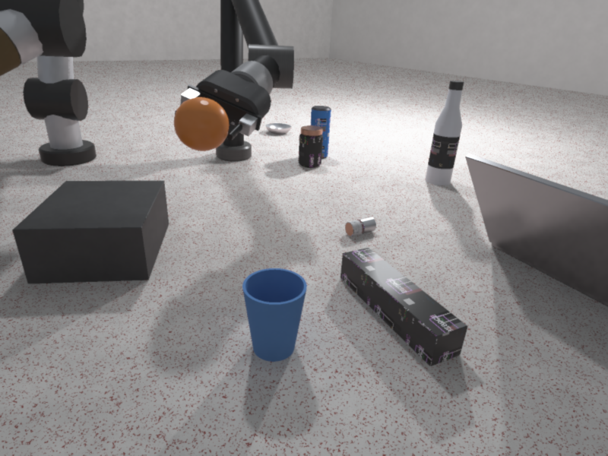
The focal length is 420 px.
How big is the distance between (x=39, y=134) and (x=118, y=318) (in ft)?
3.25

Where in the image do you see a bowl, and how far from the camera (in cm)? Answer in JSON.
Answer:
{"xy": [278, 125], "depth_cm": 141.2}

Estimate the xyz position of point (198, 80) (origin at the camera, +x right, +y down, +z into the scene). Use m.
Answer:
(-0.618, -0.867, 2.466)

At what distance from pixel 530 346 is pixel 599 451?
0.443 feet

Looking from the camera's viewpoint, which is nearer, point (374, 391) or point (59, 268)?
point (374, 391)

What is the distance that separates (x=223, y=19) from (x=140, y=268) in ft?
2.35

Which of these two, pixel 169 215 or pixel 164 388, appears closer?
pixel 164 388

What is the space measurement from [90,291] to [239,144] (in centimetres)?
62.5

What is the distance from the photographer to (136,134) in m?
1.29

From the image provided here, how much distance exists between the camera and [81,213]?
1.902 ft

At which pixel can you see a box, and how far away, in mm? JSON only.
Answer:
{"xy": [404, 306], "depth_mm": 485}

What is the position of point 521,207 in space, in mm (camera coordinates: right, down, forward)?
(300, -29, 578)

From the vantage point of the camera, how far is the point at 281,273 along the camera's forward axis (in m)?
0.47

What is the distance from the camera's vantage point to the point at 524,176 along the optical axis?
1.739 ft

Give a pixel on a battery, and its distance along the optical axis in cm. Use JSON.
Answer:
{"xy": [360, 226], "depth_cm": 72.5}

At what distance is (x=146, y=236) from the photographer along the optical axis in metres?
0.57

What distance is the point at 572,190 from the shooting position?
0.48 meters

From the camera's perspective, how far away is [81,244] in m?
0.55

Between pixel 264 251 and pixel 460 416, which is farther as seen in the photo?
pixel 264 251

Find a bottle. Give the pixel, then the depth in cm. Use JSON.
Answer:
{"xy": [445, 138], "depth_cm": 94.7}

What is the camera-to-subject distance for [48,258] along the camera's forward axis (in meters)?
0.55
